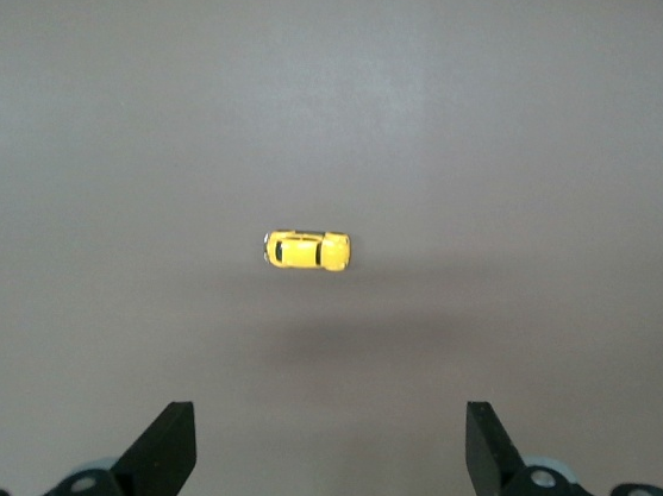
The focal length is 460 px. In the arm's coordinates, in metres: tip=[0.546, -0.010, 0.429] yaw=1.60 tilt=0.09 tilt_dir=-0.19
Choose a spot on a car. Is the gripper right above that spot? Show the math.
Car: pixel (289, 249)
Going straight down, the gripper lands at: (359, 224)
Offset right in the image ≈ -0.087 m
Offset up in the image ≈ -0.024 m
Image right, in the arm's axes = (cos(yaw), sin(yaw)) = (cos(1.60), sin(1.60)) = (-0.029, 1.000)
Image up, in the arm's axes = (-sin(yaw), cos(yaw)) = (-1.000, -0.029)
Move = offset right × image right + offset up × image up = -0.087 × (-0.029, 1.000) + (-0.024) × (-1.000, -0.029) = (0.027, -0.086) m
Target = tip + move = (0.546, -0.010) + (0.027, -0.086) = (0.573, -0.096) m
Distance to move = √(0.027² + (-0.086)²) = 0.090 m
Lined up (within 0.02 m)? 0.090 ≥ 0.02, so no
